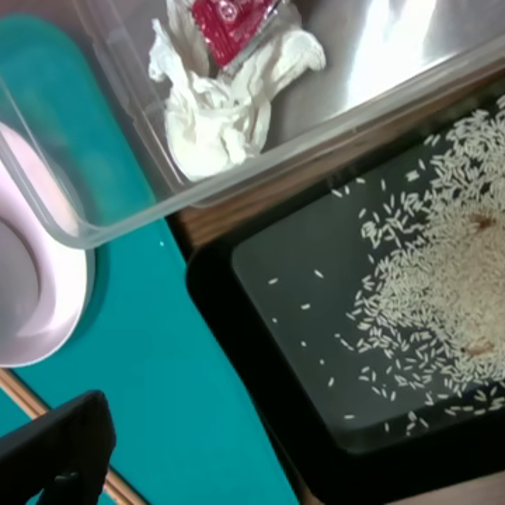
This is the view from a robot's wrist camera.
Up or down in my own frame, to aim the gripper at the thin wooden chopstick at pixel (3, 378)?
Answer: down
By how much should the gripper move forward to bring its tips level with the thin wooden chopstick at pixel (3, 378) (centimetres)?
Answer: 21.5 cm
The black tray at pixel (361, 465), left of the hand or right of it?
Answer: right
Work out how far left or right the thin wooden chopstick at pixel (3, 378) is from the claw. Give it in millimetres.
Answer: left: 259 mm
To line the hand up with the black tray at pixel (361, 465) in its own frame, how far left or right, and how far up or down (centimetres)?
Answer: right: 2.6 cm; down: 18.9 cm
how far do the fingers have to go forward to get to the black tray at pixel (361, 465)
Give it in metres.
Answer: 0.148 m
